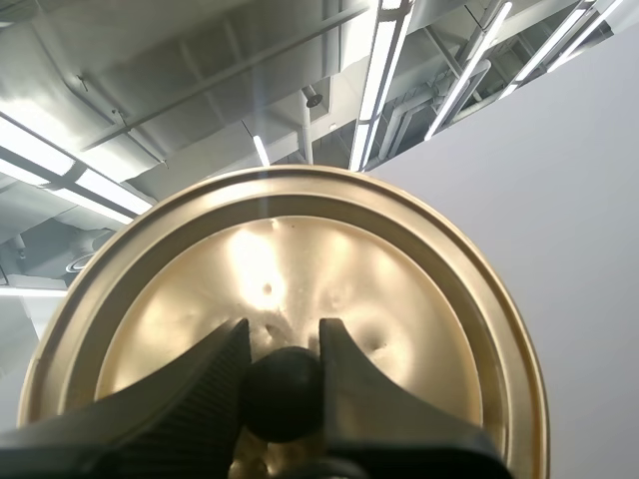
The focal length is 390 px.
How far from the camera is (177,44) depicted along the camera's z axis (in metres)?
1.778

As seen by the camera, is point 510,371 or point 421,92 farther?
point 421,92

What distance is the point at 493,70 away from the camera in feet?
12.380

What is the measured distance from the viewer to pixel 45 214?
93.96 inches

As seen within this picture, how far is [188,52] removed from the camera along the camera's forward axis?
72.81 inches

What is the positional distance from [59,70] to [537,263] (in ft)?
6.283

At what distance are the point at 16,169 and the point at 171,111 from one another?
2.734 feet

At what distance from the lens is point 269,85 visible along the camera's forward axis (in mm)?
2422

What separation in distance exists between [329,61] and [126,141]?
134.9 cm

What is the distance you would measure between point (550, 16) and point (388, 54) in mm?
1736

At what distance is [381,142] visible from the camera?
4.225 m

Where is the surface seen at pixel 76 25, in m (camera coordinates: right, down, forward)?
(-0.947, -0.798, 1.475)

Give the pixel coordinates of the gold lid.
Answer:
[301,270]

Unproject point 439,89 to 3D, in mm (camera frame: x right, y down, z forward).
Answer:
(1094, -1370, 3671)

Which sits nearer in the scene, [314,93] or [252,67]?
[252,67]

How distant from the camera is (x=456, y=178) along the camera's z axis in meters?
0.436

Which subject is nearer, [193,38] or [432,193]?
[432,193]

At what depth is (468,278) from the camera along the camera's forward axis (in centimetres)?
13.9
